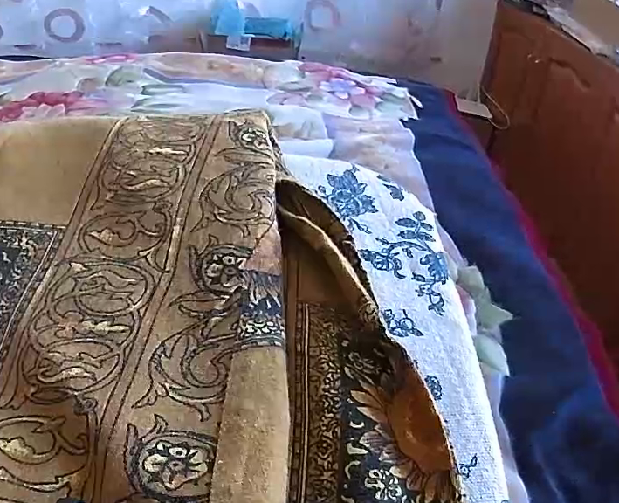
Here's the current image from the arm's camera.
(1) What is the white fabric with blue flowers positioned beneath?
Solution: It is partly beneath the brown patterned blanket.
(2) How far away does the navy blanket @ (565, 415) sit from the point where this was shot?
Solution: approx. 51.1 centimetres
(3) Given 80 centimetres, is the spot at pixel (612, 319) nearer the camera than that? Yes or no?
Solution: no
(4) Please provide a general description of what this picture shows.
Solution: The picture shows a brown patterned blanket lying over floral and dark blue bedding in a room with wooden furniture and pale curtains.
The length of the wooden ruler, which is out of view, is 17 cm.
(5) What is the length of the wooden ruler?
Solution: The length of the wooden ruler is 17 cm.
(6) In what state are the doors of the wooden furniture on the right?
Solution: Shut
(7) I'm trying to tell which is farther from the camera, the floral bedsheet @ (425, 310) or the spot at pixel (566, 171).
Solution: the spot at pixel (566, 171)
